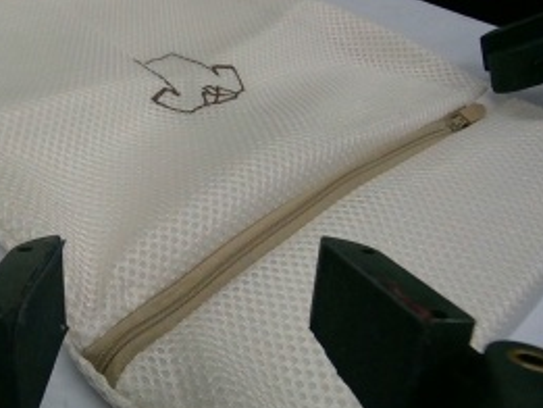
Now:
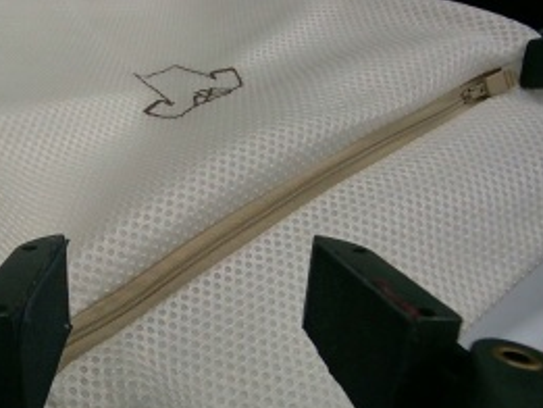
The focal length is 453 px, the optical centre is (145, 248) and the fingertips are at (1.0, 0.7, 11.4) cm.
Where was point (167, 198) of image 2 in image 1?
[196, 203]
